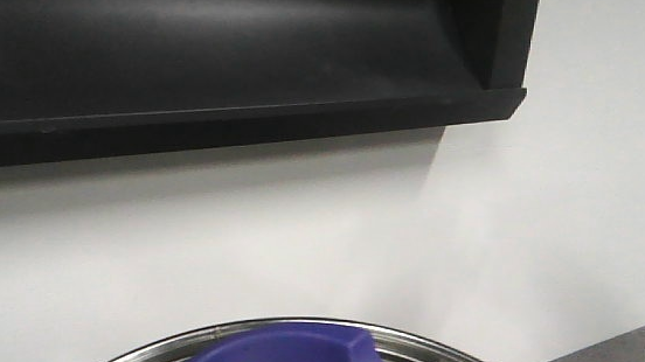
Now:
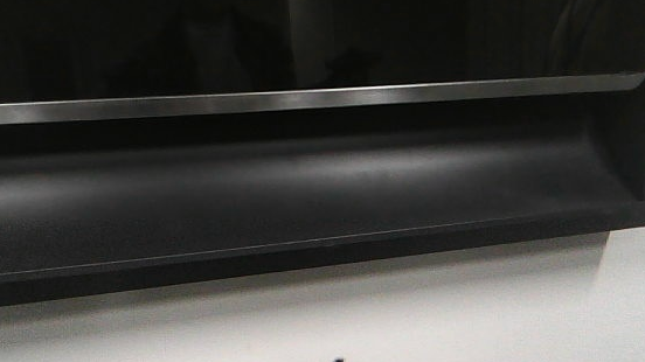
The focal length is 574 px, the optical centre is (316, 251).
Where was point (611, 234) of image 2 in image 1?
[447, 129]
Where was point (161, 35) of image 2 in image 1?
out of view
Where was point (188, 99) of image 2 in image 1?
out of view
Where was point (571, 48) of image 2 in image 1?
out of view
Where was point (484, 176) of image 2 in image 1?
[299, 42]
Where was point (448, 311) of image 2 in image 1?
[252, 221]
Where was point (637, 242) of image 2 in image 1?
[473, 139]
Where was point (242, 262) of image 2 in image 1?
out of view
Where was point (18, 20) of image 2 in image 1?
out of view
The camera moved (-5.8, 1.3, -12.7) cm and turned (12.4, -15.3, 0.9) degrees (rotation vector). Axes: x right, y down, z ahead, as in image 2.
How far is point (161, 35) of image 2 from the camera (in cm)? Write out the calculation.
Same point in image 1: out of view, so can't triangulate
Depth by eye: about 39.5 cm
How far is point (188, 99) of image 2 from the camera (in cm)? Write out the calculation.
Same point in image 1: out of view, so can't triangulate
Depth by eye: about 39.3 cm
